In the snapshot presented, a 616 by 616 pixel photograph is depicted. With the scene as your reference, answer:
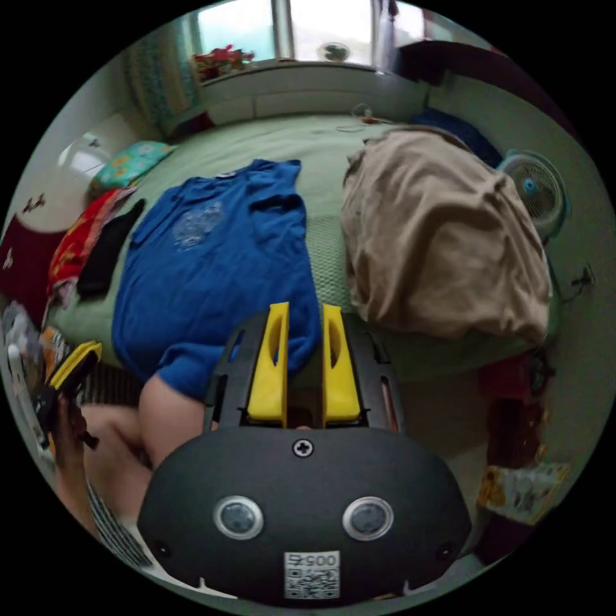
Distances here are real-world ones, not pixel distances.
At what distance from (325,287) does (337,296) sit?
0.029 meters

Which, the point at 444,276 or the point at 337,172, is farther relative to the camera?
the point at 337,172

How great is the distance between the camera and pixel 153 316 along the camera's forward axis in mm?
315

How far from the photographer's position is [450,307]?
0.150 m

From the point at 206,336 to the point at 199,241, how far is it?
24.7 cm

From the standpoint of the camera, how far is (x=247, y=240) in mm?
355

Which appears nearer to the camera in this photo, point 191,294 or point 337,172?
point 191,294

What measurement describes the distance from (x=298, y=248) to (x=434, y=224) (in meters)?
0.242

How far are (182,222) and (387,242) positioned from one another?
1.773ft

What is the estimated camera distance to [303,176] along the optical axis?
44.2 centimetres

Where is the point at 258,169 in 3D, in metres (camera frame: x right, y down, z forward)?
(-0.172, -0.480, 0.471)

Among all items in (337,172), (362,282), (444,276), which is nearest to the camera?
(444,276)

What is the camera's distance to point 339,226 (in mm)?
345

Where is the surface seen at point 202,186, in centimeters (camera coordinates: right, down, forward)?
(-37.2, -43.6, 46.1)

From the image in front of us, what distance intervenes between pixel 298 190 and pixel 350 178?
17.4 centimetres

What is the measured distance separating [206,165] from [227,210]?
47.0 centimetres

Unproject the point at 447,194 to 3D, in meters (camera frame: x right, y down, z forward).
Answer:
(0.158, -0.136, 0.142)

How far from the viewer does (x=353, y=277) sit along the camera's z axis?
0.254m

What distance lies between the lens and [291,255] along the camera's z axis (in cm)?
32.9

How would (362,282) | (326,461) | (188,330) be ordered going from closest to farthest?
1. (326,461)
2. (362,282)
3. (188,330)

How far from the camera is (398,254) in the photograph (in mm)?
173

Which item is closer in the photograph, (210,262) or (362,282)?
(362,282)

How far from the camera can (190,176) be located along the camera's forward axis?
1.704 ft
